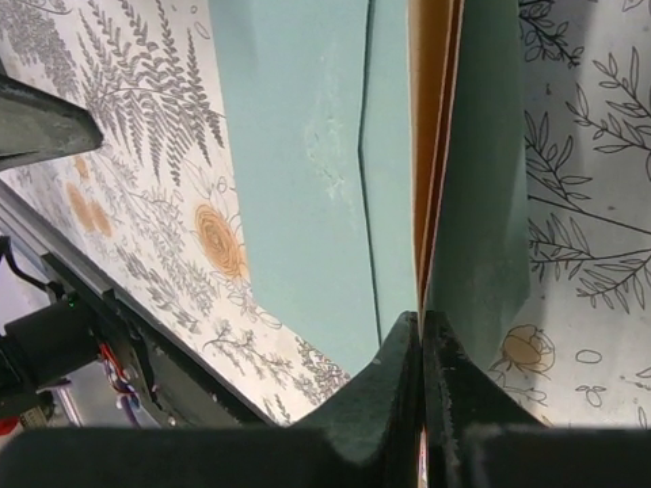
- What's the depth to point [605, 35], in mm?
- 117 mm
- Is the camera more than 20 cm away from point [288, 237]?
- Yes
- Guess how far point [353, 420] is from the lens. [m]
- 0.081 m
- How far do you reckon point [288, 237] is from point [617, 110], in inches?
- 6.2 in
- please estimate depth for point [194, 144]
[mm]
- 288 mm
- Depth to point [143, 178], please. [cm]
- 35.6 cm
